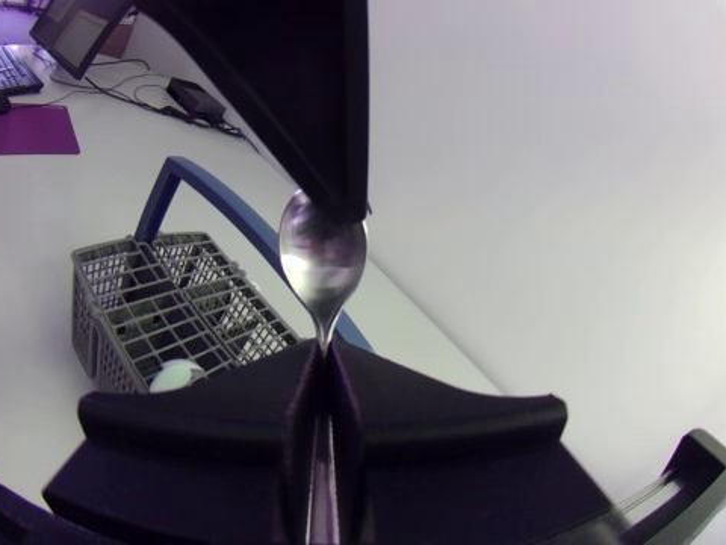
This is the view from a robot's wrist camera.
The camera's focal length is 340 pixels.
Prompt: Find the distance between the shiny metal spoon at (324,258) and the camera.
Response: 10.7 centimeters.

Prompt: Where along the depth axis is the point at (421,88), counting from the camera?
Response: 70.4 centimeters.

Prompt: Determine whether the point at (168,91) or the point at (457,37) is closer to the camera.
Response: The point at (457,37).

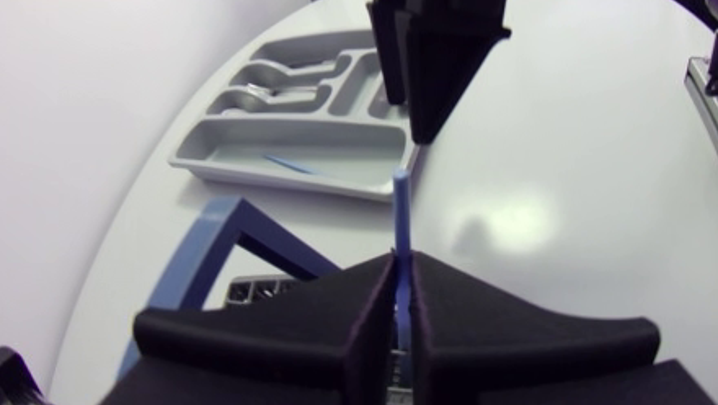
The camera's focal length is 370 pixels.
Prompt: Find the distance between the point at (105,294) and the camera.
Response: 47.0 centimeters.

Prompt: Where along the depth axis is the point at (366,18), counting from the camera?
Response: 63.6 centimeters.

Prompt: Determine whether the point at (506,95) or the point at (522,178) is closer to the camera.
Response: The point at (522,178).

